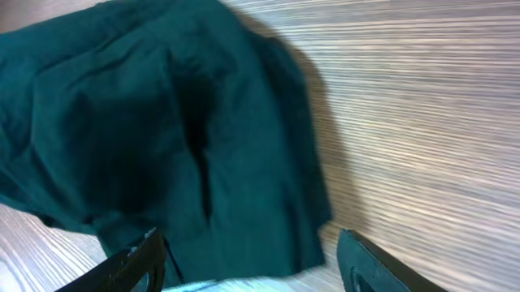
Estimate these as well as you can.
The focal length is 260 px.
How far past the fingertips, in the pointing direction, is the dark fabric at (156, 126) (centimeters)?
10.6 centimetres
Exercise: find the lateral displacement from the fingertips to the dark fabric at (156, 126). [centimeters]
7.4 centimetres left
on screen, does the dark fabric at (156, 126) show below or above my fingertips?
above
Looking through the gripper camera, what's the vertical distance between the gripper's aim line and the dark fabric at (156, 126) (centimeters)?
0.4 centimetres up
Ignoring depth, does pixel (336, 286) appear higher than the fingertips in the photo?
no
